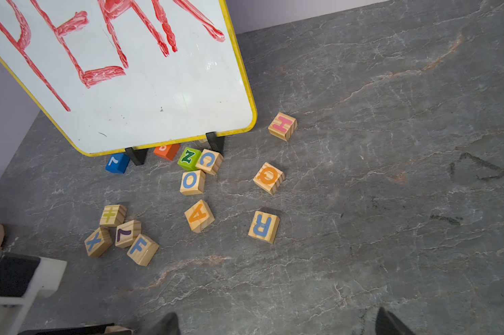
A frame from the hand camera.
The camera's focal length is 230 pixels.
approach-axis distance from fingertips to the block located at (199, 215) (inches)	7.7
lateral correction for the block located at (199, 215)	left
